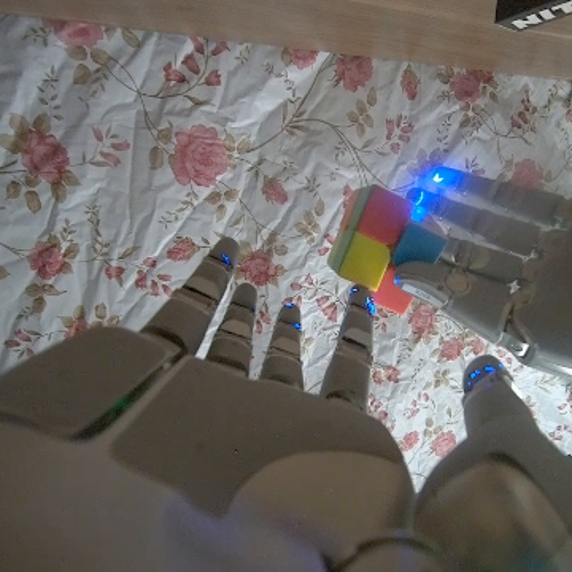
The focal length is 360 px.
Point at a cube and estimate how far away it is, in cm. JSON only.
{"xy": [421, 240], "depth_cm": 19.7}
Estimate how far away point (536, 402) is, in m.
0.854
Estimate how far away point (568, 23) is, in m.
0.425
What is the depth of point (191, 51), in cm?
48.4
